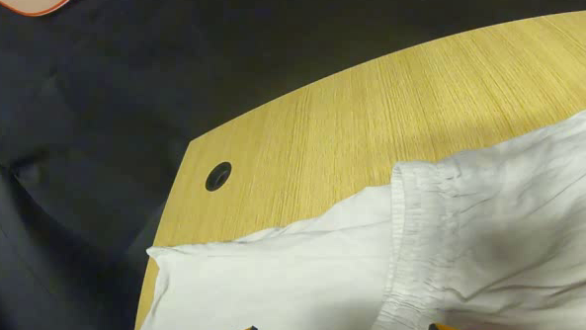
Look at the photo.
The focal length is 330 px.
Find the distance between the spot at pixel [346, 306] and the camera. I need it in meters.
roughly 0.230 m

Need the closer of the spot at pixel [226, 268] and the spot at pixel [202, 195] to the camera.
the spot at pixel [226, 268]

At what distance from the camera does the spot at pixel [146, 13] appear? I need it in meters.
roughly 0.362 m

